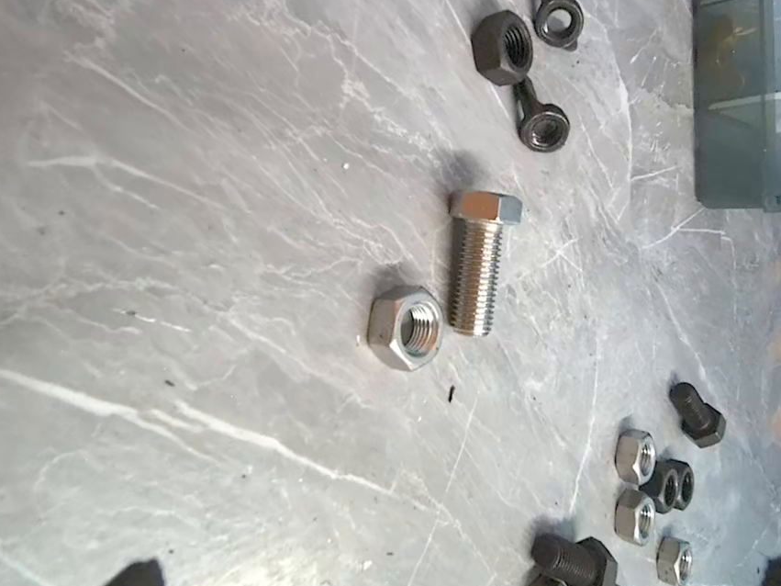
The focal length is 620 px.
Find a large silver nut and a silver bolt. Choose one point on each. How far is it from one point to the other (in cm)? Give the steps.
Large silver nut: pixel (405, 332), depth: about 20.5 cm
Silver bolt: pixel (484, 210), depth: about 22.1 cm
Difference in the image plane: about 4.7 cm
Depth difference = 22.1 - 20.5 = 1.6 cm
Straight-line distance = sqrt(difference in the image plane^2 + depth difference^2) = sqrt(4.7^2 + 1.6^2) = 5.0 cm
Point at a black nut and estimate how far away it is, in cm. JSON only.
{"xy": [502, 41], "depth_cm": 23.7}
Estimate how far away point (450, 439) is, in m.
0.235
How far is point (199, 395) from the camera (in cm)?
16.2
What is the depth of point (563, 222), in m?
0.295
